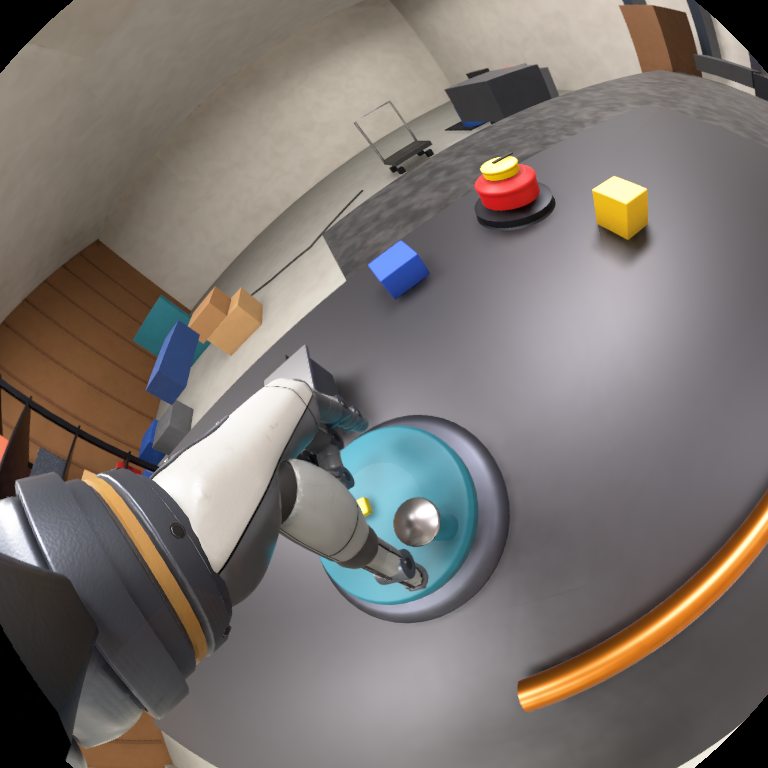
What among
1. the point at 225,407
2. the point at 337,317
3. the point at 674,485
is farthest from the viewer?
the point at 225,407

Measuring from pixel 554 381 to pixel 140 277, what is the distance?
28.071ft

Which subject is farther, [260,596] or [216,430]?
[260,596]

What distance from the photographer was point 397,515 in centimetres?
15.6

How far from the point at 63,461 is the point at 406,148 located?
196.96 inches

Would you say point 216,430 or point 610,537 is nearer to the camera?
point 216,430

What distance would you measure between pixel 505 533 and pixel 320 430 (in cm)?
14.8

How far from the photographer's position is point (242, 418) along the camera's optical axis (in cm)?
9.8

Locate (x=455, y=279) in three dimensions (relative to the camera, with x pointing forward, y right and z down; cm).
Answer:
(34.3, 8.8, -12.8)

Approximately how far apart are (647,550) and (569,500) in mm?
74

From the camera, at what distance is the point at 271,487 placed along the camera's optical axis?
3.16 inches

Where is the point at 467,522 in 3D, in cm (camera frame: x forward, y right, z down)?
(17.7, 5.5, 9.2)

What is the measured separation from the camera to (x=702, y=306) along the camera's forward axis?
0.501 feet

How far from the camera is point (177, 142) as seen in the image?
3.853 m

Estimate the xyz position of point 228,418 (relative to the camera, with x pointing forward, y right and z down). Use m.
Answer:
(0.102, -0.059, 0.013)

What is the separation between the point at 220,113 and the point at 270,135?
53.09 inches

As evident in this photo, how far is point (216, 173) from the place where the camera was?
15.686ft

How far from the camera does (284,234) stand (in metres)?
4.532

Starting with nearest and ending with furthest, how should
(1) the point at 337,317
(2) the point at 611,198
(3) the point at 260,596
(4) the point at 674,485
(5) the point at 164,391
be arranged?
(4) the point at 674,485 < (2) the point at 611,198 < (3) the point at 260,596 < (1) the point at 337,317 < (5) the point at 164,391

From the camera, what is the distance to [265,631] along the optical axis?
24.2 cm

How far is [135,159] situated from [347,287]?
6967 mm

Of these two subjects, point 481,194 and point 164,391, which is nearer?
point 481,194

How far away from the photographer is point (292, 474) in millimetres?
94
